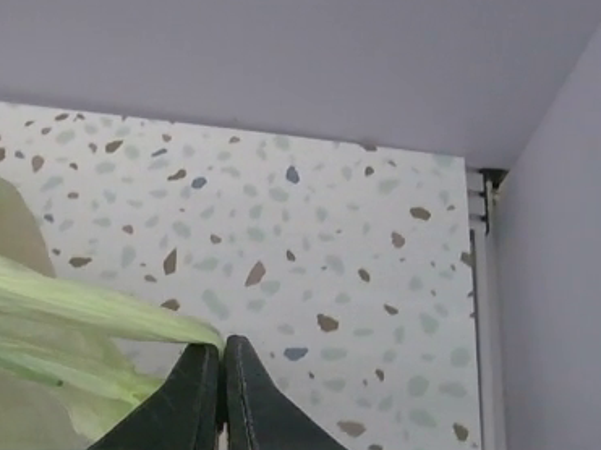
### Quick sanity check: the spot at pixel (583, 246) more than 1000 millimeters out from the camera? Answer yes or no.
No

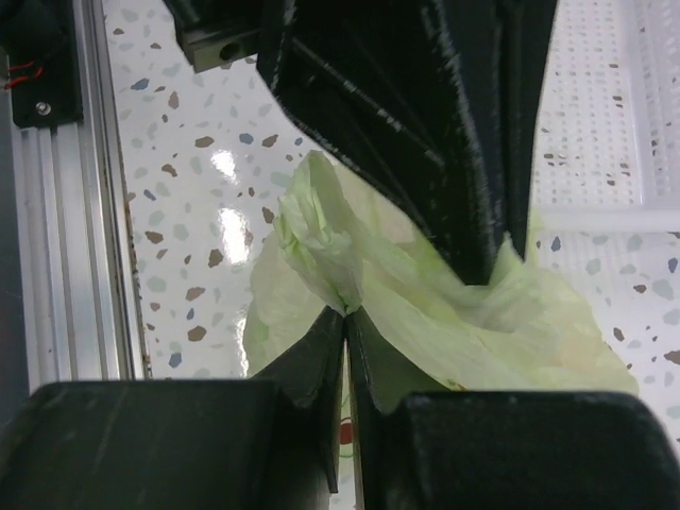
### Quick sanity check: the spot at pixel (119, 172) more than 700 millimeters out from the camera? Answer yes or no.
No

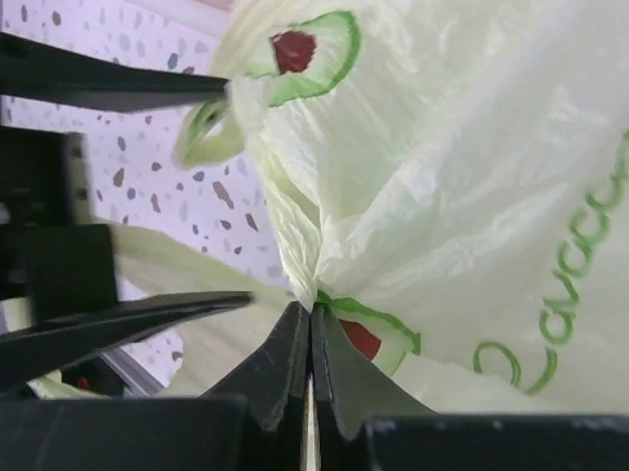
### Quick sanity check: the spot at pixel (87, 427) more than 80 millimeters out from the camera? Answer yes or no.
No

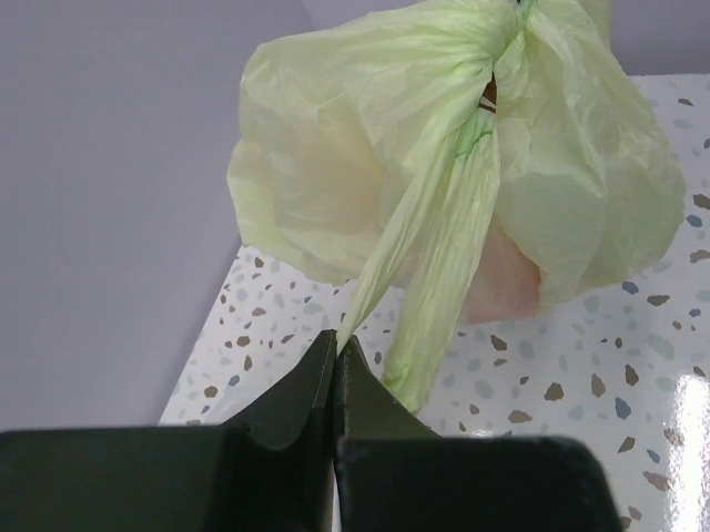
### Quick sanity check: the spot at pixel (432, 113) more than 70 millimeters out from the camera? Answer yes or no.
Yes

